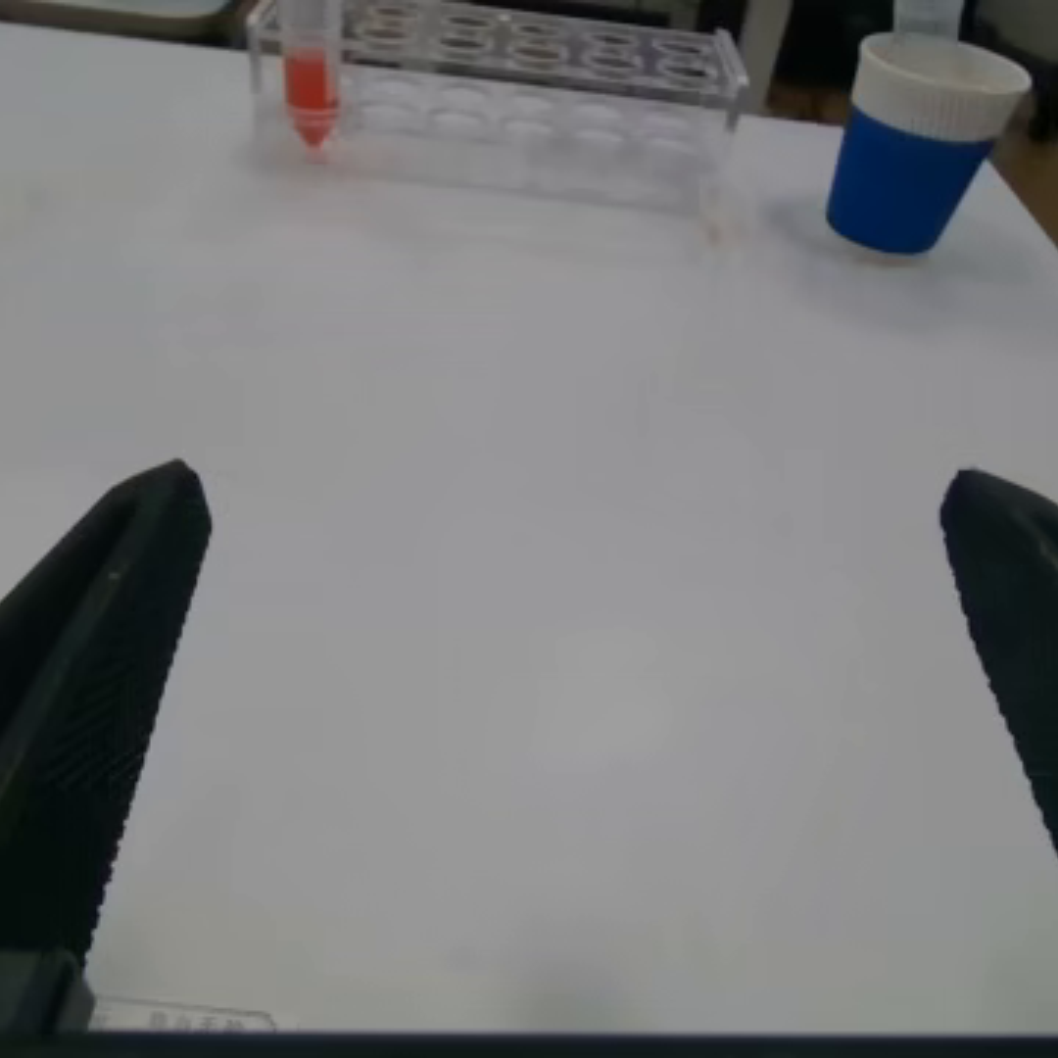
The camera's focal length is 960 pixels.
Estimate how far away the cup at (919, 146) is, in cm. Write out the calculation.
True size ~ 6.4 cm
Edges: (846, 130), (981, 160)
Size in the image = sqrt((981 - 846)**2 + (160 - 130)**2) = 138 px
Distance = focal length * true size / size in the image = 960 * 6.4 / 138 = 44.5 cm
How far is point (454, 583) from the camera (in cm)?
30.4
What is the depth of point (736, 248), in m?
0.490
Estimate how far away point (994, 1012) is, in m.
0.224
